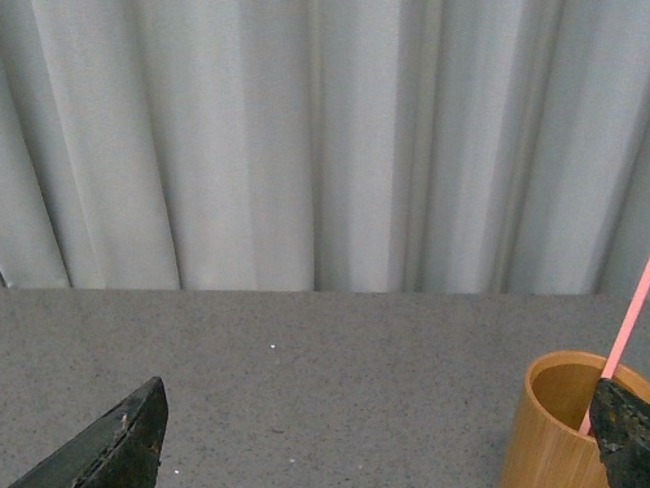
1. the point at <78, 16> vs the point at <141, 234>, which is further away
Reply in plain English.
the point at <141, 234>
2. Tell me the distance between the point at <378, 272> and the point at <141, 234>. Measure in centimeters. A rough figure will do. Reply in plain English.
I'd say 29 centimeters.
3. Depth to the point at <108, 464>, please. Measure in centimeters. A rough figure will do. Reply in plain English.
It's roughly 8 centimeters from the lens.
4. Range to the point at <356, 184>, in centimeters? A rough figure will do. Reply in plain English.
Looks like 60 centimeters.
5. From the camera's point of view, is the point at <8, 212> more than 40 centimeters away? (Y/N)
Y
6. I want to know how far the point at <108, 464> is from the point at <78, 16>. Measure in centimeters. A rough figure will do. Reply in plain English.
Somewhere around 53 centimeters.
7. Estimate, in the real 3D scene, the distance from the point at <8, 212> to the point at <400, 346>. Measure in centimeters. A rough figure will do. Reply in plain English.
It's about 47 centimeters.
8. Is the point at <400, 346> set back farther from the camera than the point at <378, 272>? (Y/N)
N
